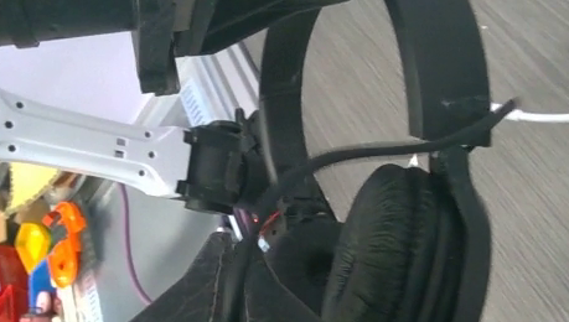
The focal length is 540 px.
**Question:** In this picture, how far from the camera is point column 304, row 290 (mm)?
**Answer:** 247

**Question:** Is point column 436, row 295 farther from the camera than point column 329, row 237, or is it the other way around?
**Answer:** point column 329, row 237

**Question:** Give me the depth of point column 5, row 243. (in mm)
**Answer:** 3004

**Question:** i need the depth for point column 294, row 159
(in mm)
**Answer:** 298

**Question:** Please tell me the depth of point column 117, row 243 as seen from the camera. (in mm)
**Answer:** 858

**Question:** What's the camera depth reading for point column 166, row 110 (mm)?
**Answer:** 824

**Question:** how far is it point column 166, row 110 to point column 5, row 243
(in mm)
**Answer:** 2680

